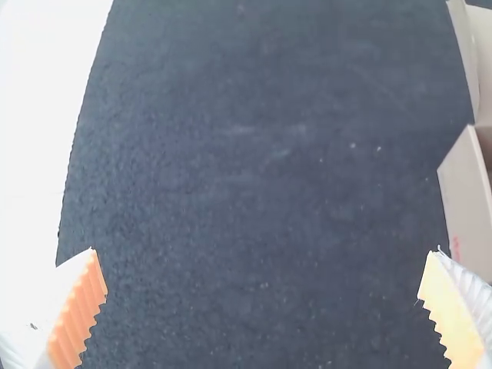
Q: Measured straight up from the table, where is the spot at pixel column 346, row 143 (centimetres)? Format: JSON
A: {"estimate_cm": 0.0}
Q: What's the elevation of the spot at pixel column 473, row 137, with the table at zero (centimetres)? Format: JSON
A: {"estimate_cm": 8.9}
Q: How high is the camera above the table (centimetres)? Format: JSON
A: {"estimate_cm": 35.0}
